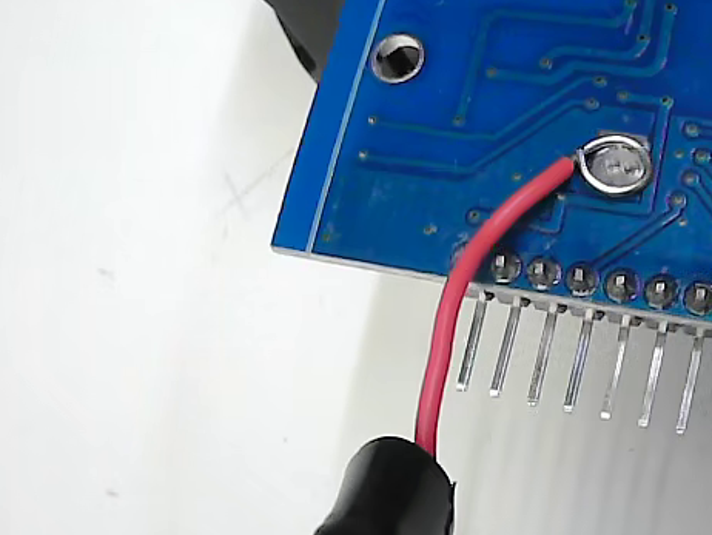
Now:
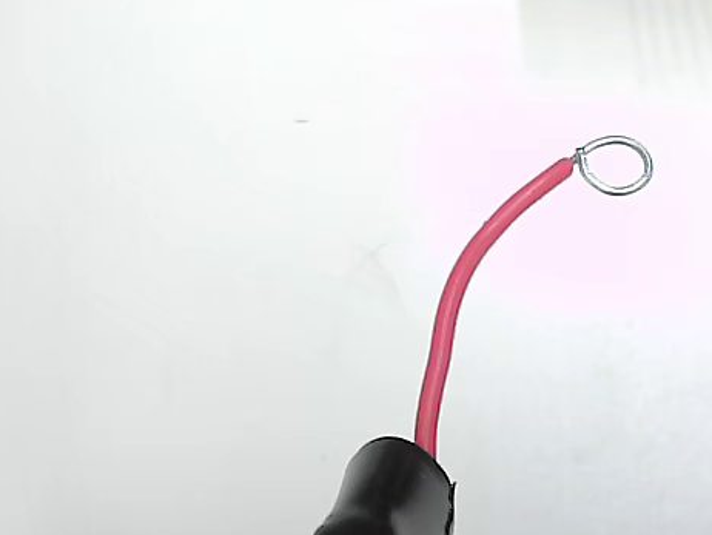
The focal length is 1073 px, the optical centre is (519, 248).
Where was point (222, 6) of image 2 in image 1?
[70, 317]
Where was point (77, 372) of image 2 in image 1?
out of view
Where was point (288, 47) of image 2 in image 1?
[116, 393]
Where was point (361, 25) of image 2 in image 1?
[185, 383]
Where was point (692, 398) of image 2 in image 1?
out of view
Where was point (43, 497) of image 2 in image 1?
out of view
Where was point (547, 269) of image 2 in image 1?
out of view
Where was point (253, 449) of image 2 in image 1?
out of view
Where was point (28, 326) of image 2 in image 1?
out of view
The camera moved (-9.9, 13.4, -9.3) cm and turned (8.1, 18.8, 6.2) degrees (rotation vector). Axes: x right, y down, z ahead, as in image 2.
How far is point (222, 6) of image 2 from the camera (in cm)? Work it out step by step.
In image 1: (70, 317)
Lens distortion: too large to triangulate
Depth by eye ≈ 28.6 cm
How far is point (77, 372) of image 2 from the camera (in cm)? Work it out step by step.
In image 1: out of view, so can't triangulate
Depth by eye ≈ 23.6 cm
